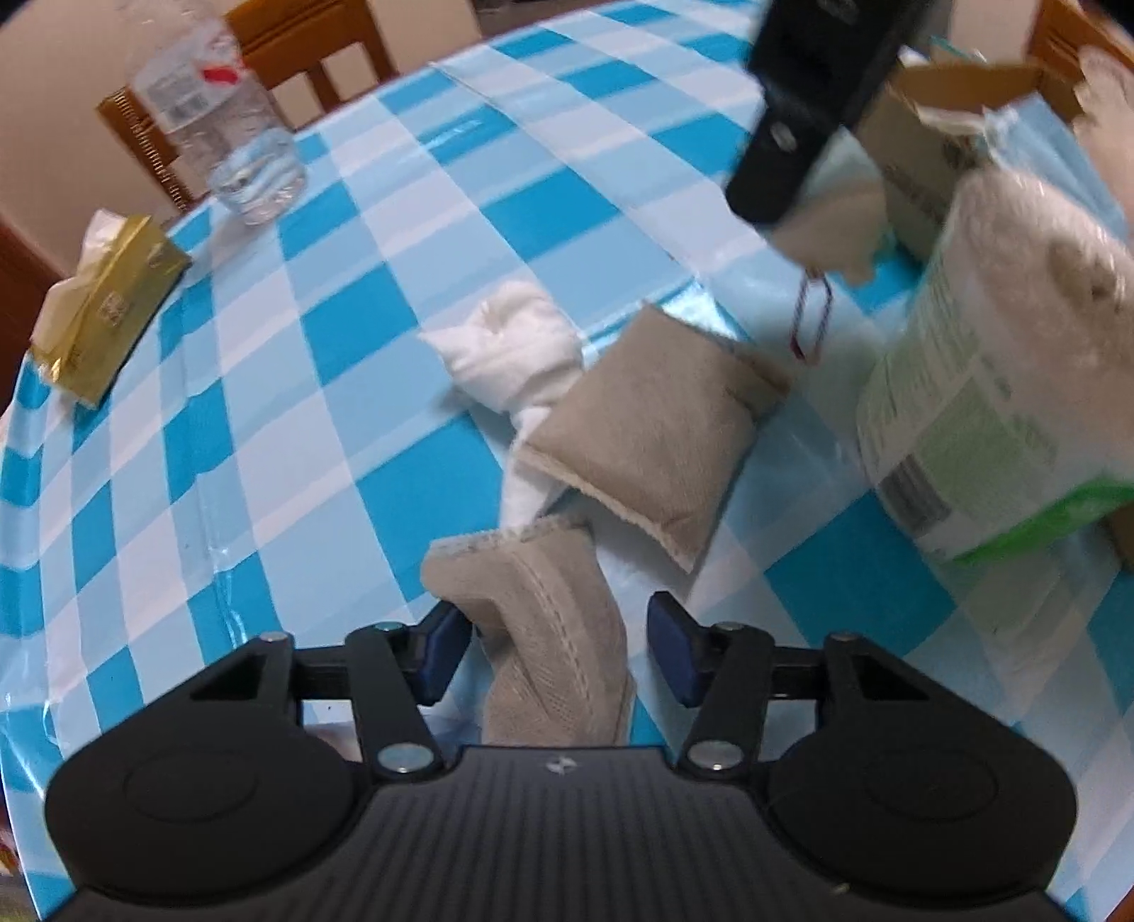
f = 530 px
From where this photo was taken, how far away is the cardboard box at column 923, row 161? Answer in centimeters. Round it.
It's 15 cm away.
How much is the width of the grey cloth at column 651, row 433? Answer in centimeters. Round it.
Roughly 6 cm.
The cardboard box at column 923, row 161 is how far from the grey cloth at column 651, row 433? Answer in centimeters. Round it.
About 17 cm.
